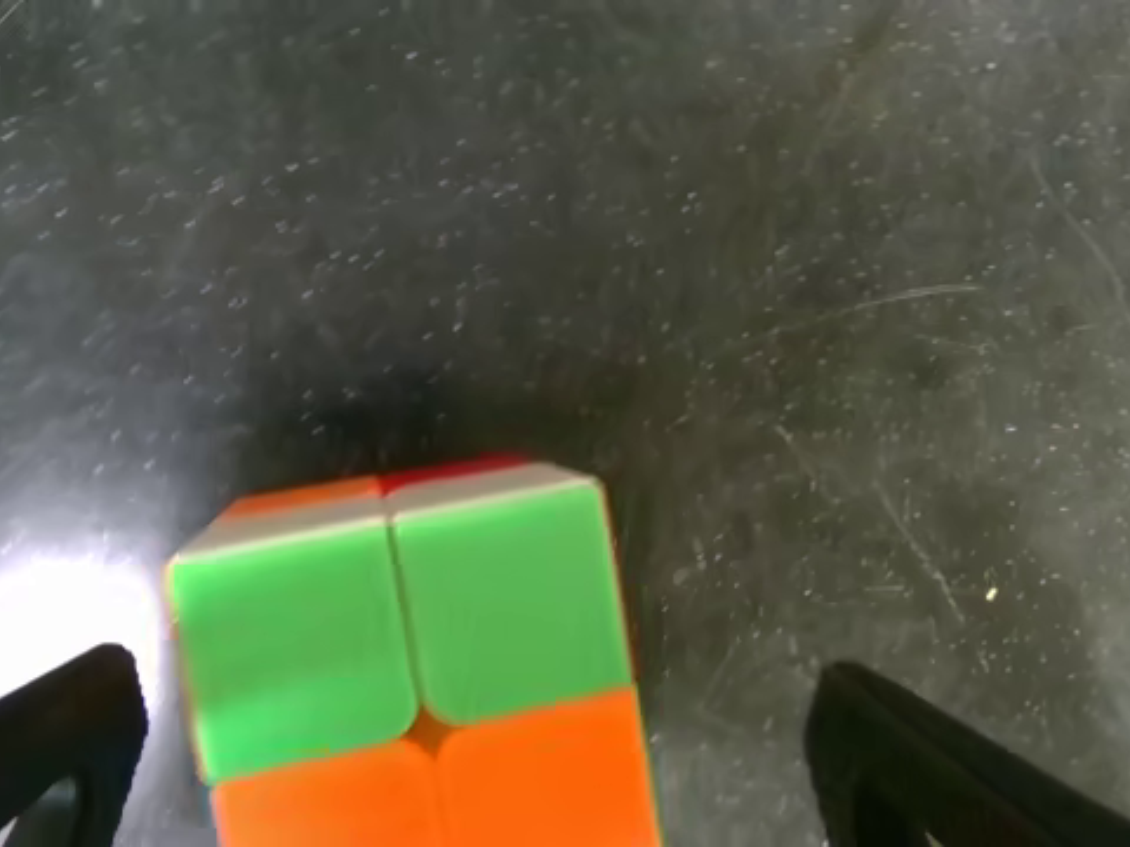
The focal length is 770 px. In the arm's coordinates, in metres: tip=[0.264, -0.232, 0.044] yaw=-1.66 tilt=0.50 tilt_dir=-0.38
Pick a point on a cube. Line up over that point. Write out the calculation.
Cube: pixel (497, 532)
Where the gripper would land: (478, 667)
Offset right in the picture ≈ 0.001 m
Offset up in the picture ≈ 0.017 m
Picture right, in the arm's axes = (cos(yaw), sin(yaw)) = (cos(-1.66), sin(-1.66)) = (-0.089, -0.996)
Picture up, in the arm's axes = (-sin(yaw), cos(yaw)) = (0.996, -0.089)
Move = offset right * picture right + offset up * picture up = 0.001 * (-0.089, -0.996) + 0.017 * (0.996, -0.089) = (0.017, -0.003) m
Goal = tip + move = (0.264, -0.232) + (0.017, -0.003) = (0.281, -0.235) m
Distance to move = sqrt(0.017^2 + (-0.003)^2) = 0.017 m
Lined up before moving (within 0.02 m)? 0.017 < 0.02, so yes
